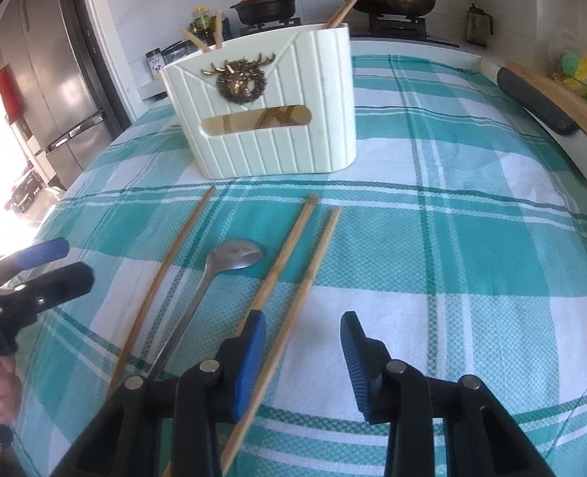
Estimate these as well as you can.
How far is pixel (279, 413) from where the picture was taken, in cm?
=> 10.8cm
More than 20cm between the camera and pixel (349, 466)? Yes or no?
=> no
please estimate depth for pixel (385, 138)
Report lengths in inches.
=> 9.7in
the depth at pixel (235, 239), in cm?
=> 17.8cm
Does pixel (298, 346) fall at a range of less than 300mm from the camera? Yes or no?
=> yes
